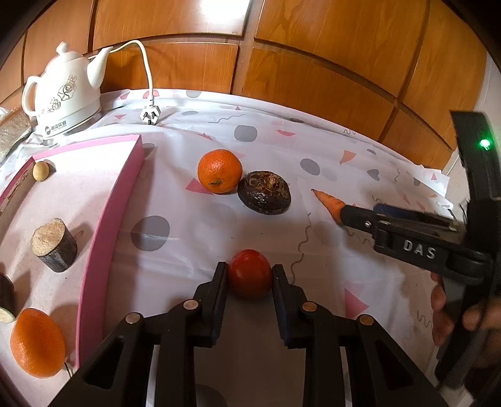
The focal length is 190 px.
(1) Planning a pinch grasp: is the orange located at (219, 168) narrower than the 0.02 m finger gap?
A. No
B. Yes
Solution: A.
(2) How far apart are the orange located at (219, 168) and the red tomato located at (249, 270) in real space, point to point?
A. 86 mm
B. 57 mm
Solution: A.
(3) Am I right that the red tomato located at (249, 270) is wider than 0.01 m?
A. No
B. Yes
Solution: B.
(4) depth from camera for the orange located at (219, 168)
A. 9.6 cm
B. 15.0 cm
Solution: B.
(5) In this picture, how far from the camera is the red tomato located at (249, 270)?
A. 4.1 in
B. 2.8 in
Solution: A.
